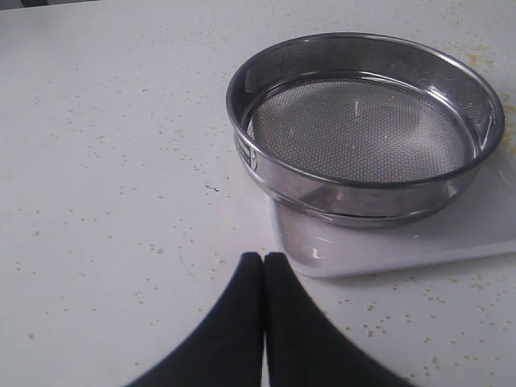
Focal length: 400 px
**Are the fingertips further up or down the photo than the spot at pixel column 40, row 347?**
In the photo, the fingertips appear further up.

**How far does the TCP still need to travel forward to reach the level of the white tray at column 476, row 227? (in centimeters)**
To be level with the white tray at column 476, row 227, the gripper must still advance 15.2 centimeters.

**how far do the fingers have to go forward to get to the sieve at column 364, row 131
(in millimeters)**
Counting only the direction the gripper points, the sieve at column 364, row 131 is ahead of the jaw tips by 239 millimeters.

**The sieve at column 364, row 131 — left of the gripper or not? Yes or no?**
no

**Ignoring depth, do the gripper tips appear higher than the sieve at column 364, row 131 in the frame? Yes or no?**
No.

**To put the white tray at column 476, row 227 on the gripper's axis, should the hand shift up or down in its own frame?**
In the gripper's frame, the vertical direction toward the white tray at column 476, row 227 is down.

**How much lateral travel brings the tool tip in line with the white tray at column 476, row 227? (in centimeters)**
Laterally, the white tray at column 476, row 227 lies away from the gripper tips by 15.3 centimeters right.

